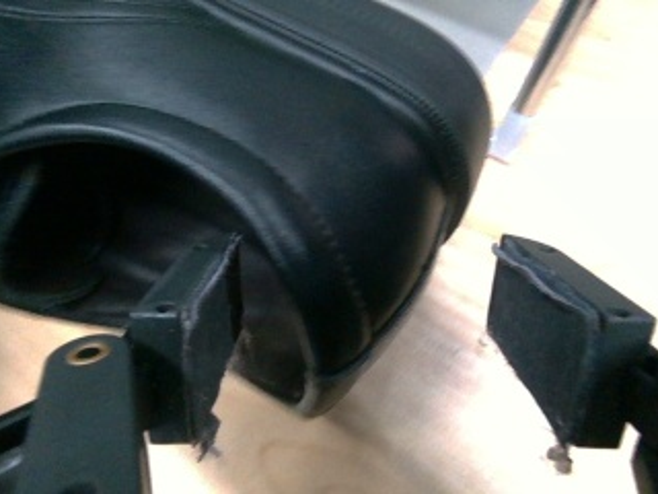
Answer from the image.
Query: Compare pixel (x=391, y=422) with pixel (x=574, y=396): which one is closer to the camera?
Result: pixel (x=574, y=396)
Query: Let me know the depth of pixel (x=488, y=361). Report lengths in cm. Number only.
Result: 15.6
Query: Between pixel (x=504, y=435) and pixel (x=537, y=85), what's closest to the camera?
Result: pixel (x=504, y=435)
